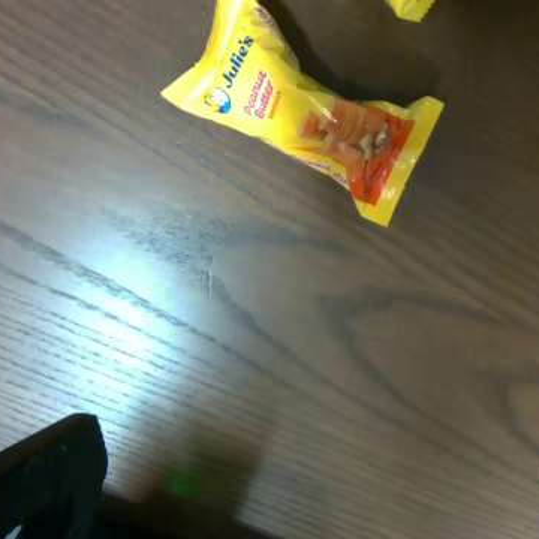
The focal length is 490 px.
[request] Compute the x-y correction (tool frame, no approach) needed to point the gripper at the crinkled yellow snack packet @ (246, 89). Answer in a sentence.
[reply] Aiming the tool tip at the crinkled yellow snack packet @ (246, 89) without moving forward requires 1.3 in left and 2.0 in up.
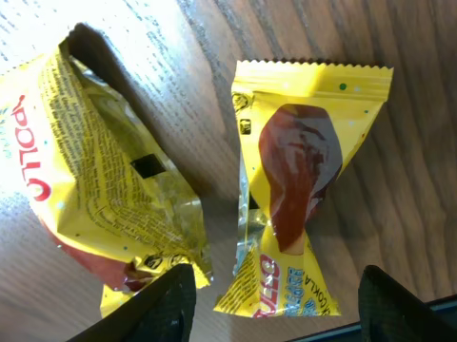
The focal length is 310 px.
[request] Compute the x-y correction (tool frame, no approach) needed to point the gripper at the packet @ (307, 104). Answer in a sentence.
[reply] Aiming the tool tip at the packet @ (307, 104) without moving forward requires 0.4 in right and 1.9 in up.
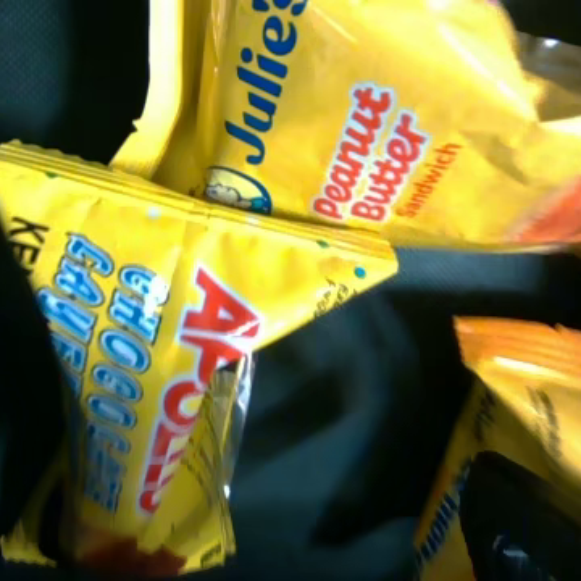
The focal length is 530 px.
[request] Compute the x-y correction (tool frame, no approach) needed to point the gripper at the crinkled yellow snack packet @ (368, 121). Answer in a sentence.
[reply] Aiming the tool tip at the crinkled yellow snack packet @ (368, 121) without moving forward requires 0.7 in right and 2.5 in up.
